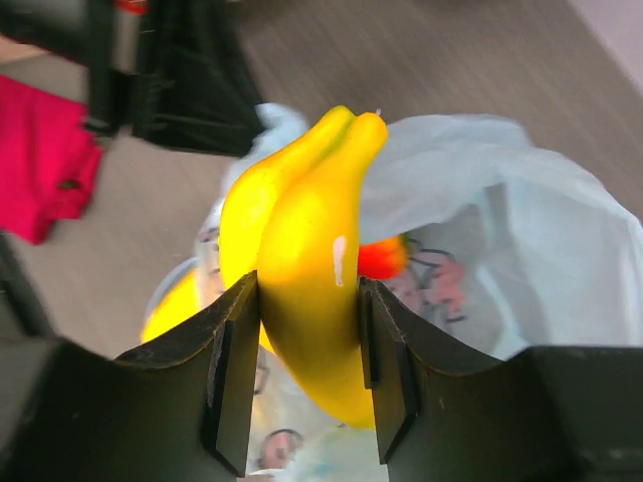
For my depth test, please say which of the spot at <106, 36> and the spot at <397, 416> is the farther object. The spot at <106, 36>.
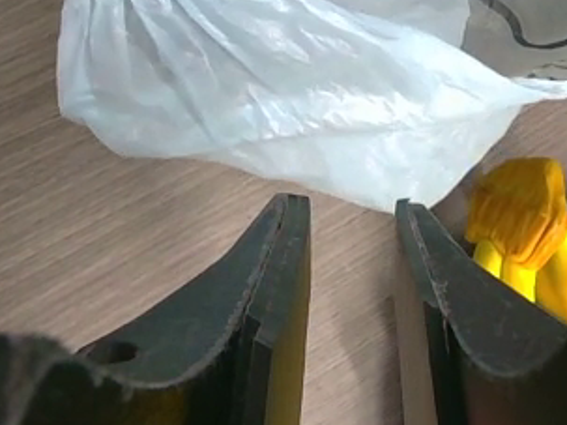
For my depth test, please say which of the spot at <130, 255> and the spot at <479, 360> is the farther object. The spot at <130, 255>.
